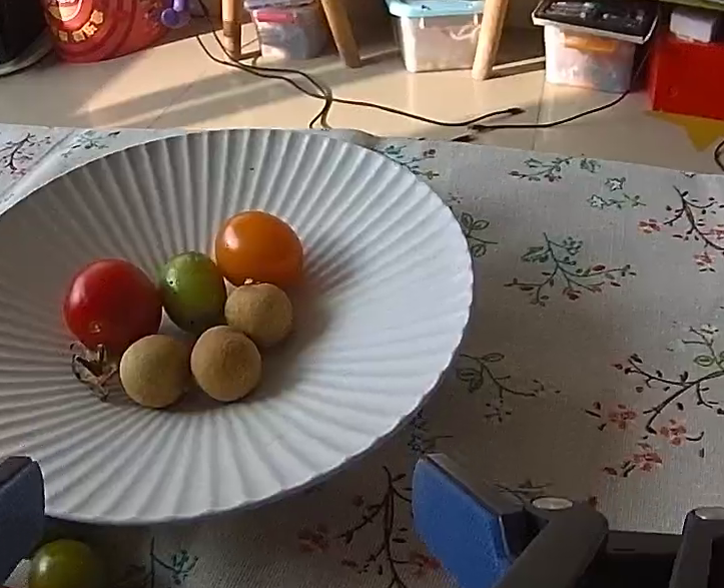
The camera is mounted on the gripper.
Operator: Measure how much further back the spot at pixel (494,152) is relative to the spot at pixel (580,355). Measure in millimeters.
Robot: 99 mm
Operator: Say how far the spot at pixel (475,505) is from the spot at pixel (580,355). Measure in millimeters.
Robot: 173 mm
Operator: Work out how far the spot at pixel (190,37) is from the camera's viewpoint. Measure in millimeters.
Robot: 1331 mm
